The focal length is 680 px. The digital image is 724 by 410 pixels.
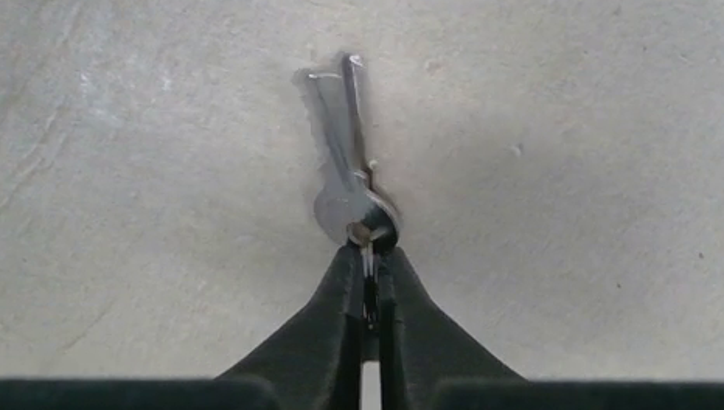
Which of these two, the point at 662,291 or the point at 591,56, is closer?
the point at 591,56

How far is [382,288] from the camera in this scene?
0.116 metres

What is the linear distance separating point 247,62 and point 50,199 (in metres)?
0.054

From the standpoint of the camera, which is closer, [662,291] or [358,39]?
[358,39]

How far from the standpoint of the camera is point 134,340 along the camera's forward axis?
0.542 ft

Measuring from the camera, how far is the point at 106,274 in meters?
0.157

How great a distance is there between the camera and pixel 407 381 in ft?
0.256

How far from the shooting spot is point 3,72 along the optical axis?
13.7 centimetres

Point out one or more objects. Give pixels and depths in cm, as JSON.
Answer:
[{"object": "key", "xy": [342, 152], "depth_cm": 14.4}]

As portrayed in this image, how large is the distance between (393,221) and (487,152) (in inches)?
0.99

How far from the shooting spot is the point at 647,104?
0.460 feet

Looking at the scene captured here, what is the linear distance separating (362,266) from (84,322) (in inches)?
2.96

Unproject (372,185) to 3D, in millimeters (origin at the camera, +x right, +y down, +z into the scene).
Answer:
(2, -4, 148)

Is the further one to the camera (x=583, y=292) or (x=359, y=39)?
(x=583, y=292)

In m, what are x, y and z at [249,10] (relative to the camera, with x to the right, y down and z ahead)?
(-0.022, -0.038, 0.132)

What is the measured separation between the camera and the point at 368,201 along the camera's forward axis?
0.480 feet

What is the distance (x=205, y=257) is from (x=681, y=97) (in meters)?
0.110

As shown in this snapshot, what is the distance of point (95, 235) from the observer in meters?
0.153
